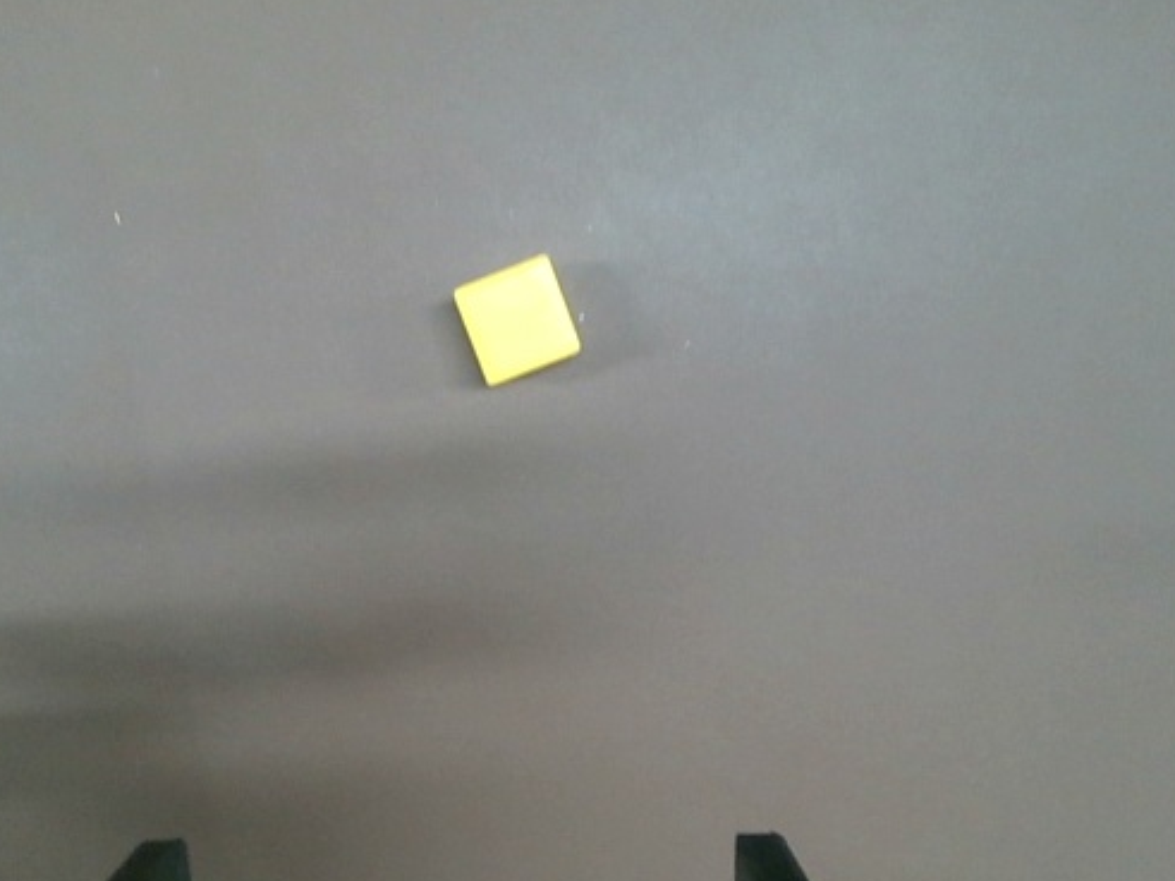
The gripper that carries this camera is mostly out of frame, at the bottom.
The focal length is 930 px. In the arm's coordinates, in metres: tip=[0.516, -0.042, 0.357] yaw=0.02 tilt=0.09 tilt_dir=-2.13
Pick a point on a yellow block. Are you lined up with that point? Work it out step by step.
Yellow block: pixel (515, 319)
Where the gripper would land: (532, 497)
Gap right in the image ≈ -0.006 m
Gap up in the image ≈ 0.097 m
Image right, in the arm's axes = (cos(yaw), sin(yaw)) = (cos(0.02), sin(0.02)) = (1.000, 0.020)
Image up, in the arm's axes = (-sin(yaw), cos(yaw)) = (-0.020, 1.000)
Move = gap right · image right + gap up · image up = -0.006 · (1.000, 0.020) + 0.097 · (-0.020, 1.000) = (-0.008, 0.097) m
Goal = tip + move = (0.516, -0.042) + (-0.008, 0.097) = (0.508, 0.055) m
Distance to move = √((-0.008)² + 0.097²) = 0.097 m
Lined up (within 0.02 m)? 0.097 ≥ 0.02, so no
